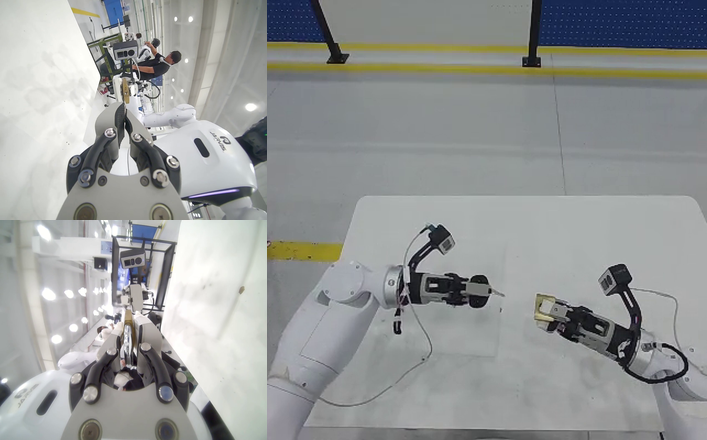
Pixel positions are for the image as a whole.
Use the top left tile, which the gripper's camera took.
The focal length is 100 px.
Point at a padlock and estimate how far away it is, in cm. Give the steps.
Location: (125, 93)
Opposite edges: (124, 78), (126, 103)
Span in pixels = sqrt((126 - 124)**2 + (103 - 78)**2) = 25 px
Real span ~ 5.5 cm
Depth = focal length * real span / span in pixels = 100 * 5.5 / 25 = 22.0 cm
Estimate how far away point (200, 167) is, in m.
0.294
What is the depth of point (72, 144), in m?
0.301
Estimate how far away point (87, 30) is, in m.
2.296
